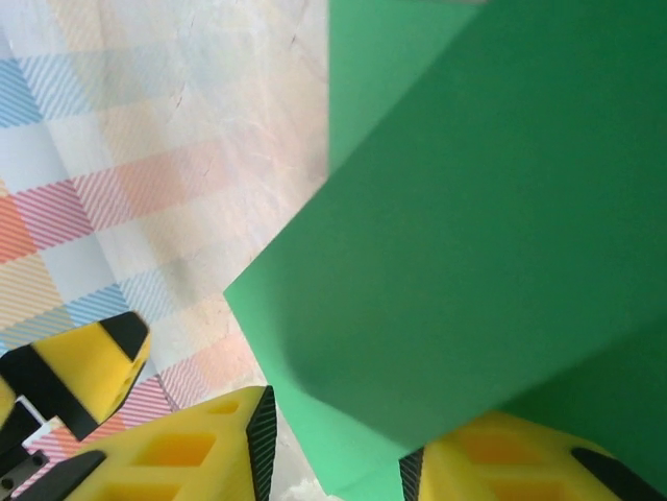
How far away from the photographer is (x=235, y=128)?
0.125m

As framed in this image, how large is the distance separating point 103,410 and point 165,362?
31.1 centimetres

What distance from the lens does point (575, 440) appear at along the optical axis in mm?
64

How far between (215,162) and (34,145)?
1.928 ft

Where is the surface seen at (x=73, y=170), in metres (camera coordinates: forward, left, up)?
(0.509, 0.320, 0.102)

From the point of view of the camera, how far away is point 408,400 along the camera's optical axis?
75mm

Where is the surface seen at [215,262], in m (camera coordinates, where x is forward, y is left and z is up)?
(0.192, 0.053, -0.005)

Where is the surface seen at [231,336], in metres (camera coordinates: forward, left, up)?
(0.221, 0.052, -0.046)

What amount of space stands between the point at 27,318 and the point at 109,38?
0.559m

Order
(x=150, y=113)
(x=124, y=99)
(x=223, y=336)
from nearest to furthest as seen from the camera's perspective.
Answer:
1. (x=150, y=113)
2. (x=124, y=99)
3. (x=223, y=336)

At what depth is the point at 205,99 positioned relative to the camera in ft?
0.439

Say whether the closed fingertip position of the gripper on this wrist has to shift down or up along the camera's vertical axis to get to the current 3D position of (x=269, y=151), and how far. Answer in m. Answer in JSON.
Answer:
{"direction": "up", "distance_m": 0.063}

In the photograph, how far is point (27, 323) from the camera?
59.0 cm

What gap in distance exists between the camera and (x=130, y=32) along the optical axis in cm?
16.3

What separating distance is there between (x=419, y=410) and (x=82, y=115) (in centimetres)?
34.4

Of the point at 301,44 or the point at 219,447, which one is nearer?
the point at 219,447

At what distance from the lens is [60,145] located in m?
0.512

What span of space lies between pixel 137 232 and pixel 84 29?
148mm

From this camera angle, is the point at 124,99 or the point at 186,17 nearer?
the point at 186,17

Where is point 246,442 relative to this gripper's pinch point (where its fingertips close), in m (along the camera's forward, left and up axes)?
(-0.025, 0.015, 0.004)

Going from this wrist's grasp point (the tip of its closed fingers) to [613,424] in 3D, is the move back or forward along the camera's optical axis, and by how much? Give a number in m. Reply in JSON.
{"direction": "back", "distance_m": 0.032}

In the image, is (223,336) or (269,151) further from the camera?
(223,336)

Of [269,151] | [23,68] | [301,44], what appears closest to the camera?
[301,44]

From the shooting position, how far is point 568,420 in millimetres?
66

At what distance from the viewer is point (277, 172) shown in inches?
4.56

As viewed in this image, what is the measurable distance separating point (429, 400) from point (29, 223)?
2.244 ft

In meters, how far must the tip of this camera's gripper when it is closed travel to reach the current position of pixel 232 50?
0.094
